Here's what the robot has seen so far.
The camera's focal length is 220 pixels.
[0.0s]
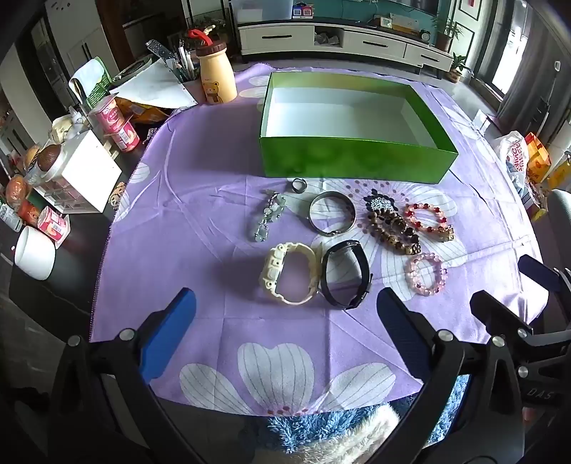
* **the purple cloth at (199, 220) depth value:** 27.2cm
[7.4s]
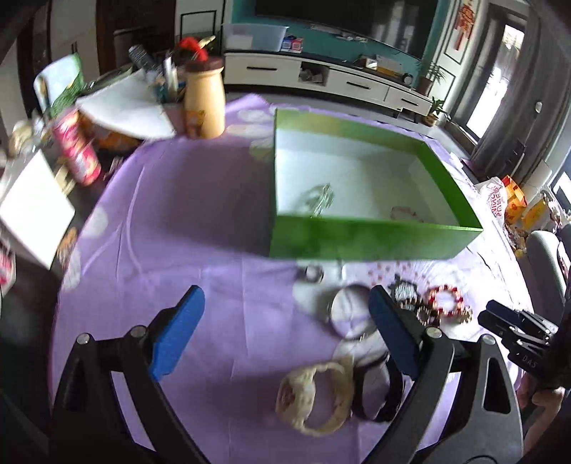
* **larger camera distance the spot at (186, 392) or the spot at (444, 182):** the spot at (444, 182)
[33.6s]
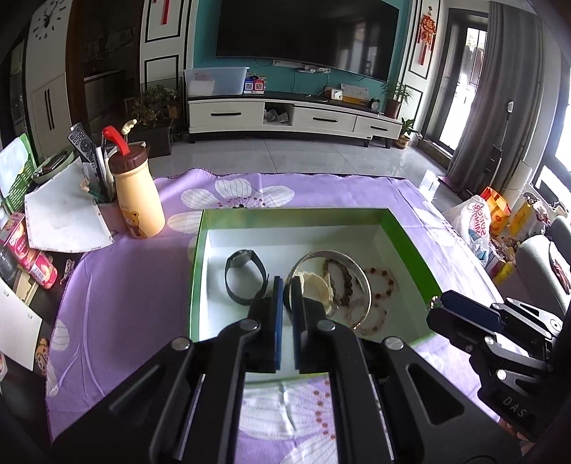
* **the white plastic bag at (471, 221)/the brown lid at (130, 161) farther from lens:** the white plastic bag
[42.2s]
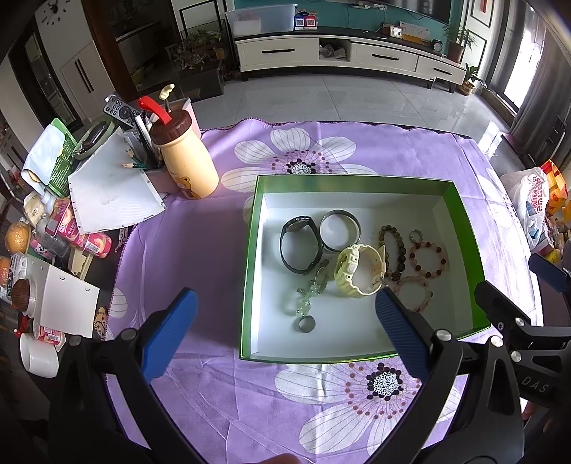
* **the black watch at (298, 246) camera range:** 29.1cm
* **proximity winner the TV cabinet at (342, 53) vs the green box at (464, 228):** the green box
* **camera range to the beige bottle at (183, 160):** 27.6cm
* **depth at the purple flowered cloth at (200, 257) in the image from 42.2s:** 29.2cm
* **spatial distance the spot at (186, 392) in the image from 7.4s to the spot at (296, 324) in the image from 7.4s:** 12.0cm
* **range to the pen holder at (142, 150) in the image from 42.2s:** 31.0cm
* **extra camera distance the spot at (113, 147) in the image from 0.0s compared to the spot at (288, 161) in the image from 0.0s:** 8.2cm
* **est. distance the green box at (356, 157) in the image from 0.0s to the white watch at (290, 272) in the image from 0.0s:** 16.2cm
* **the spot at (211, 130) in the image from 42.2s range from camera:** 43.3cm
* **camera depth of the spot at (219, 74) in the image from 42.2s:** 125.2cm
